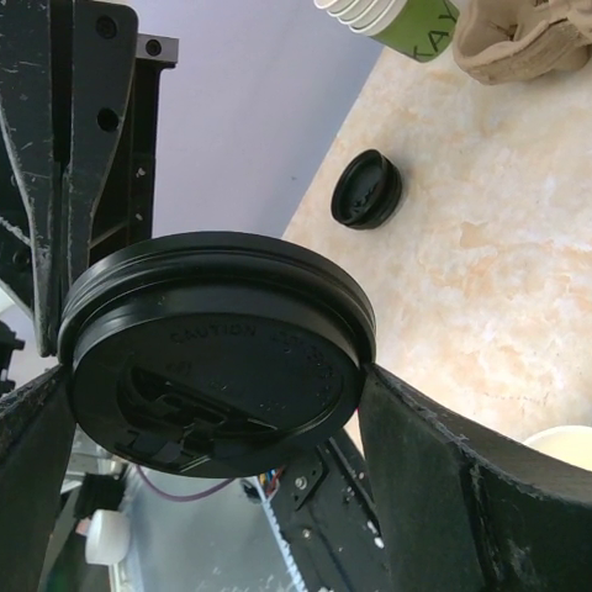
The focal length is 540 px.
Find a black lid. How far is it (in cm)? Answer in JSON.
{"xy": [369, 185], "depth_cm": 63.1}
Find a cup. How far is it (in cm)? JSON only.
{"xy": [412, 25], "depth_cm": 57.8}
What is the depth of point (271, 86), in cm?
77.7
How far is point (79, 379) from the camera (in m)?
0.13
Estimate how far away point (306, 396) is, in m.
0.14
